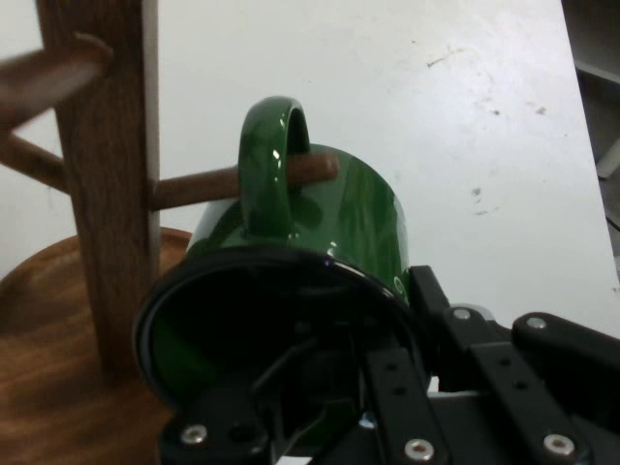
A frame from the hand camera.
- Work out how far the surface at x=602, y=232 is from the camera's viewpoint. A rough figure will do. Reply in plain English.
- Maybe 45 cm.
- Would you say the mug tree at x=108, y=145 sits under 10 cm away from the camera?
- no
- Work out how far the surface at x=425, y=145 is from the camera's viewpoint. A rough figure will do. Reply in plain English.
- Estimated at 46 cm.
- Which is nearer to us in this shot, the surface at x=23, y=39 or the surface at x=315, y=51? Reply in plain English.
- The surface at x=23, y=39 is closer to the camera.
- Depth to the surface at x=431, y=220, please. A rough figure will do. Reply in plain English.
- 41 cm, roughly.
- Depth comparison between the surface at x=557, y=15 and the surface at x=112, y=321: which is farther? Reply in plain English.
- The surface at x=557, y=15, by depth.
